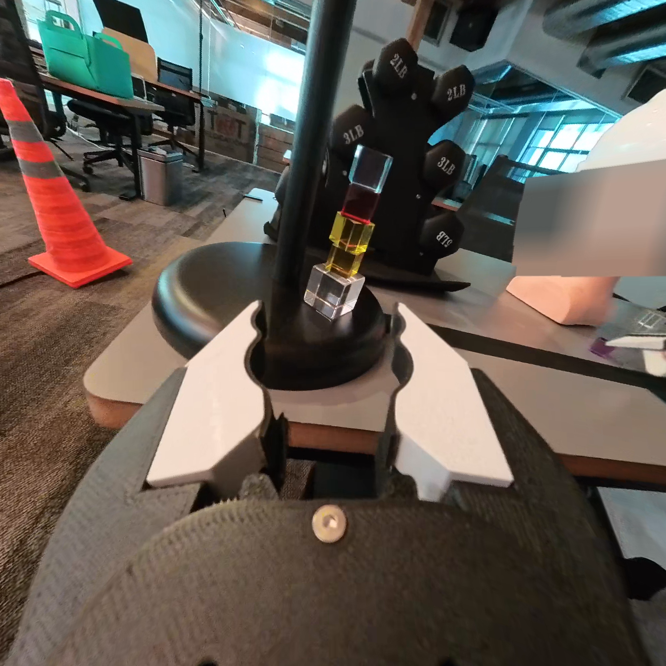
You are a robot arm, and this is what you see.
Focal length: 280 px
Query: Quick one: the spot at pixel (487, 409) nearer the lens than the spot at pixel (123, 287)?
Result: yes
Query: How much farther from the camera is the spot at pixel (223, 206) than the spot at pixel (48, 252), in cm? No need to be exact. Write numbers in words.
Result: one hundred sixty-six centimetres
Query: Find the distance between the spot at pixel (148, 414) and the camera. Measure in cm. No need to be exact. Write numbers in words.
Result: eight centimetres
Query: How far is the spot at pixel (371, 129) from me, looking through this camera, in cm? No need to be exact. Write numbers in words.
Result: thirty-nine centimetres
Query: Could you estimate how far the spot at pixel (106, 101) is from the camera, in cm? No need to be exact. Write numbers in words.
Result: one hundred eighty-nine centimetres
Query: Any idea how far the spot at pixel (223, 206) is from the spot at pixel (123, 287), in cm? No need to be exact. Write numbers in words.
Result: one hundred eighty-eight centimetres
